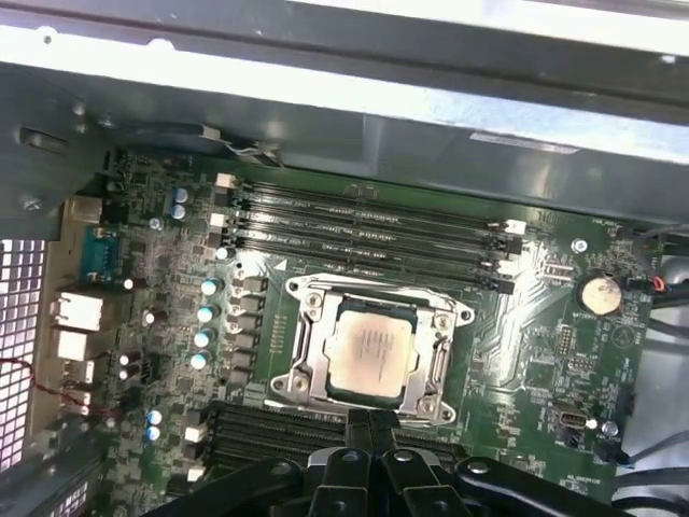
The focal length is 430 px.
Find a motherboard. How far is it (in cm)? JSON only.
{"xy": [299, 296], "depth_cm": 23.6}
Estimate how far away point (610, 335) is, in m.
0.230
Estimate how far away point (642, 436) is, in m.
0.246
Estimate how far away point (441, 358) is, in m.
0.230
